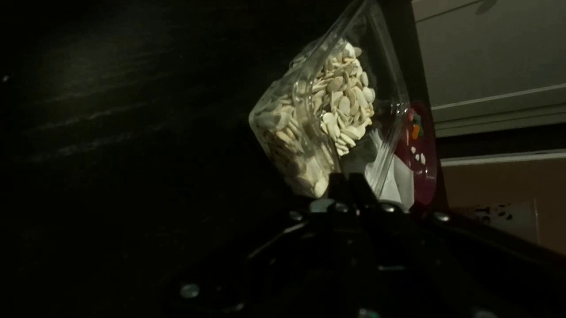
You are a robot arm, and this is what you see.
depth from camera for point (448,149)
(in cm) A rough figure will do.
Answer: 237
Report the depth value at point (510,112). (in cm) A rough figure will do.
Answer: 202
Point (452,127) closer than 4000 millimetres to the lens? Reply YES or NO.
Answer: YES
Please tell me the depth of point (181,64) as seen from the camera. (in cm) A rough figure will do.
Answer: 21
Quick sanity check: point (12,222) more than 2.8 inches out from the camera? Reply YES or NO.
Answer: YES
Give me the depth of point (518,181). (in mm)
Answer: 1191
